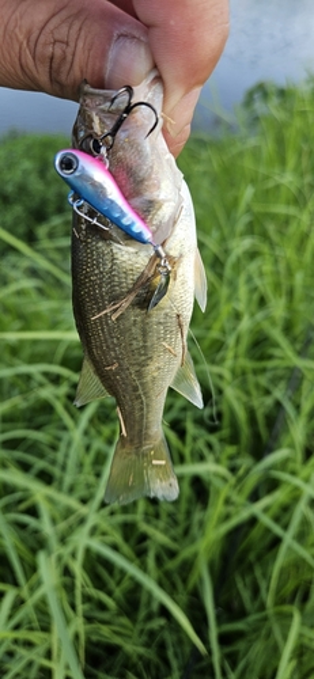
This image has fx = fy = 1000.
How much length does the metal jig lure located at (108, 205) have (inches)? Number only.
1.6
open gripper how much for the treble hook located at (120, 121) (inches)? Number only.
0.5
What is the true length of the treble hook located at (120, 121), not its size in pixels (inches)? Number only.
0.7
To pick up the metal jig lure located at (108, 205), how wide is it across (inches)? Number only.
0.4
Find the distance between the metal jig lure located at (108, 205) and the camera. Report lengths in inches. Number only.
9.7
